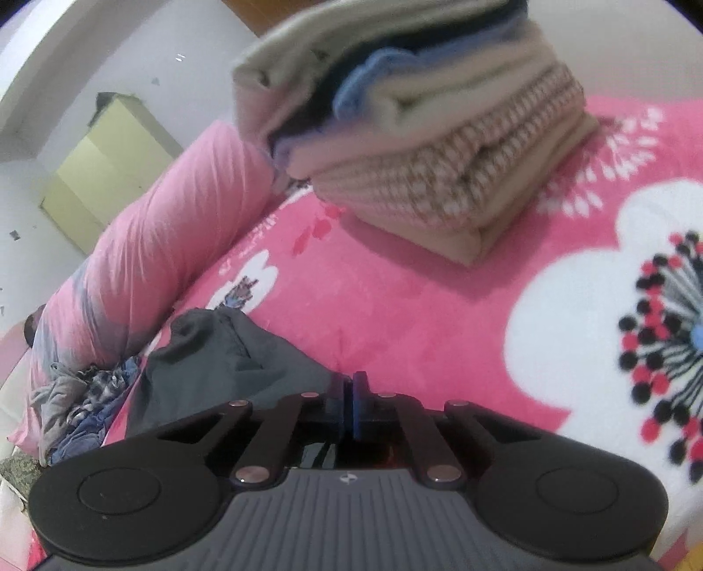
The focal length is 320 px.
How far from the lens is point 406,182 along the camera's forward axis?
19.3 centimetres

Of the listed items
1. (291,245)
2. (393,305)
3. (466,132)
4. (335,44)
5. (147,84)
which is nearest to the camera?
(335,44)

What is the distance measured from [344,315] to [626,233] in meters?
0.234

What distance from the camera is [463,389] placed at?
0.537ft

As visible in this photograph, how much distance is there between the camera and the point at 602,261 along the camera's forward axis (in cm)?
14.6

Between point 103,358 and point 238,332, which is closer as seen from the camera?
point 238,332

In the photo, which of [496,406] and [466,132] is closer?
[496,406]

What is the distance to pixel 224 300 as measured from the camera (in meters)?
0.553

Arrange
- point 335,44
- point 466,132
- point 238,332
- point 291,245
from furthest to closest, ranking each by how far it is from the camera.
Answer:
point 291,245
point 238,332
point 466,132
point 335,44

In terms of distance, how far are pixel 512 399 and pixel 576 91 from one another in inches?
10.41

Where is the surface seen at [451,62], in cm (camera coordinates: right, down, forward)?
(6.3, -14.7, 15.5)

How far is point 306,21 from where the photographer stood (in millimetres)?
127

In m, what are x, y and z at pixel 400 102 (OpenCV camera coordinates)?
(0.029, -0.111, 0.157)

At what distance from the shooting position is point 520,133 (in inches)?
7.57

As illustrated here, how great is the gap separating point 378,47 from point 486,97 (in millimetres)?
81

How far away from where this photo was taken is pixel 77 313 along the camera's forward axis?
25.15 inches

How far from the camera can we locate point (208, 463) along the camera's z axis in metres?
0.060

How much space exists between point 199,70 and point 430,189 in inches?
99.05

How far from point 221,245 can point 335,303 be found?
0.536 meters

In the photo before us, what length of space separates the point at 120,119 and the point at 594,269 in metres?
2.433

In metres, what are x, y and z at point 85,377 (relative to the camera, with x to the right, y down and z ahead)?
(-0.728, 0.210, 0.667)

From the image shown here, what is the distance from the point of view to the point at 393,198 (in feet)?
0.703

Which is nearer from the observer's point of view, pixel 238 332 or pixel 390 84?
pixel 390 84
